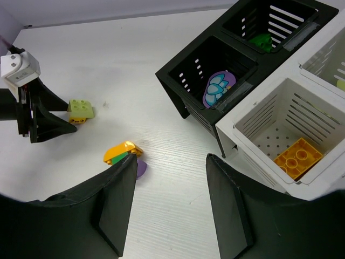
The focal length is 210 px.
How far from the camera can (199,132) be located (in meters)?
0.361

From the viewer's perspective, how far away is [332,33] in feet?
0.708

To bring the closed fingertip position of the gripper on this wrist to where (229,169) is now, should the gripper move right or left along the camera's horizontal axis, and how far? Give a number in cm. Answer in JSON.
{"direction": "right", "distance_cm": 3.0}

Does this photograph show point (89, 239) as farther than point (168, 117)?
No

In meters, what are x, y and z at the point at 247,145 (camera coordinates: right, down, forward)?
(0.072, 0.016, 0.197)

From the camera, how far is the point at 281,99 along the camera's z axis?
9.64 inches

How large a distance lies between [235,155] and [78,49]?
0.497 meters

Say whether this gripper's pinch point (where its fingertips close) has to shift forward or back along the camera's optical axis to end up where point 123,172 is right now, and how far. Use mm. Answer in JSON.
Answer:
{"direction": "back", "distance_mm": 36}

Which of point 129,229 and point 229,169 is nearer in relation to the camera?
point 229,169

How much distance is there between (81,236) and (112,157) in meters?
0.305

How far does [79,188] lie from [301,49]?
9.63 inches

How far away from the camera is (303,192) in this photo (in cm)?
16.9

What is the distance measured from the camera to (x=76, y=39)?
1.953 feet

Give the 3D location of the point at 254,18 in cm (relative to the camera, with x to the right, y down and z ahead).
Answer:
(11.8, -15.4, 29.5)

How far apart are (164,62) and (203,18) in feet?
0.447

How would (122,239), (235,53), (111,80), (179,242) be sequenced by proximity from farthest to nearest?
(111,80) > (179,242) > (235,53) > (122,239)

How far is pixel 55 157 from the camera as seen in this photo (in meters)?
0.443

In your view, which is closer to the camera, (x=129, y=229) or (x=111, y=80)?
(x=129, y=229)

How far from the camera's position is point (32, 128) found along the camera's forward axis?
376 millimetres

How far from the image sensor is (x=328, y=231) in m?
0.036

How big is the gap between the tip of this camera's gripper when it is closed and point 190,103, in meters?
0.104

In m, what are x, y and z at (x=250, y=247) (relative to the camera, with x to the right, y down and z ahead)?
(0.025, 0.037, 0.066)

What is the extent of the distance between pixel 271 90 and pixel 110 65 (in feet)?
1.303

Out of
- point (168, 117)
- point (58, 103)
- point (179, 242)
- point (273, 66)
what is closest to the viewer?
point (273, 66)

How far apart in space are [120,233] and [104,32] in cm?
57.6

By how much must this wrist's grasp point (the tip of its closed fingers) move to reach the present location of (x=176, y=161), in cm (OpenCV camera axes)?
(1.0, 3.4, 20.4)

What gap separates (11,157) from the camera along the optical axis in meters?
0.486
